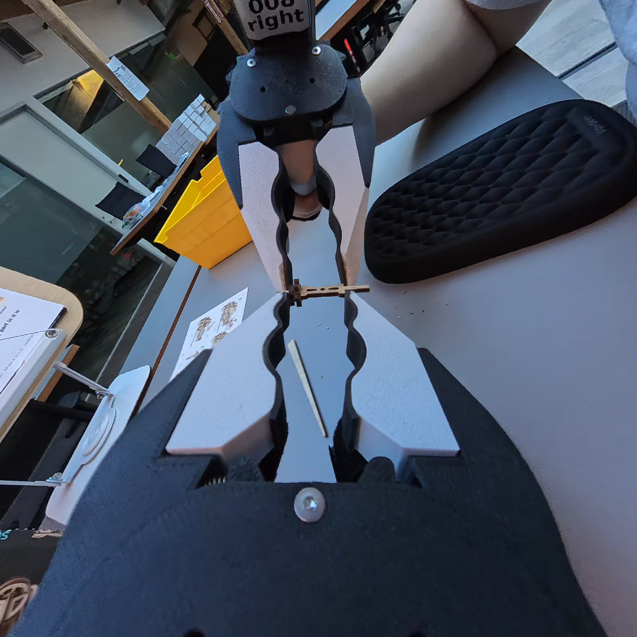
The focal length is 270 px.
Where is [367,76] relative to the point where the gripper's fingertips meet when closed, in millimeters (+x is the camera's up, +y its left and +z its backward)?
(232, -51, -119)

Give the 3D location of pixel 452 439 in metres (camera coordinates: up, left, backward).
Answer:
(-0.030, -0.033, -0.065)

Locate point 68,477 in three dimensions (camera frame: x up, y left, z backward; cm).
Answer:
(-24.6, 38.8, -41.4)

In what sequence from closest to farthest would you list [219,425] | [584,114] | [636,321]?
[219,425]
[636,321]
[584,114]

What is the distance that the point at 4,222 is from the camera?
3.201 meters

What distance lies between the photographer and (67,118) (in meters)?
4.055

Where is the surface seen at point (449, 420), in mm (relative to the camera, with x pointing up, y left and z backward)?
(-27, -34, -70)

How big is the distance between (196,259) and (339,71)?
42.8 centimetres

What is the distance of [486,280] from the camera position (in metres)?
0.183

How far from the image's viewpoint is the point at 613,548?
10.1 centimetres

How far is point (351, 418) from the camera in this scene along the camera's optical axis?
0.234 ft

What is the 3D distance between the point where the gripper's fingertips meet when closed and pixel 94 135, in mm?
6169

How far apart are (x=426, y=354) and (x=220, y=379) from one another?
0.068 meters

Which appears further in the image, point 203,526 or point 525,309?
point 525,309

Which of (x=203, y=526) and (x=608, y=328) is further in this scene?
(x=608, y=328)

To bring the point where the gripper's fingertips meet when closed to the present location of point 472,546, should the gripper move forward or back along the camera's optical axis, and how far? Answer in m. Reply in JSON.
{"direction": "back", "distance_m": 0.108}

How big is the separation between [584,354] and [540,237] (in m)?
0.080

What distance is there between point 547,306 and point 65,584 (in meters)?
0.212

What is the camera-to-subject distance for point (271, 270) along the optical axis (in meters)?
0.159

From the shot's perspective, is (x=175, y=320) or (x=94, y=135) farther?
(x=94, y=135)

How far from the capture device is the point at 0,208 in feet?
10.521

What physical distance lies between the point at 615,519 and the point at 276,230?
198 millimetres

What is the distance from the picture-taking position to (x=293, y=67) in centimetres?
16.3

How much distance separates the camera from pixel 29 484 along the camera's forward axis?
361mm

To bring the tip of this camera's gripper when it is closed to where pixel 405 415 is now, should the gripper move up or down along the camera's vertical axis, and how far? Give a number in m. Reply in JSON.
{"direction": "down", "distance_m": 0.040}

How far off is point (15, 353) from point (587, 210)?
0.575 meters

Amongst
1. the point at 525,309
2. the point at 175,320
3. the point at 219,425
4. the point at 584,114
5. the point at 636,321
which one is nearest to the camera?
the point at 219,425
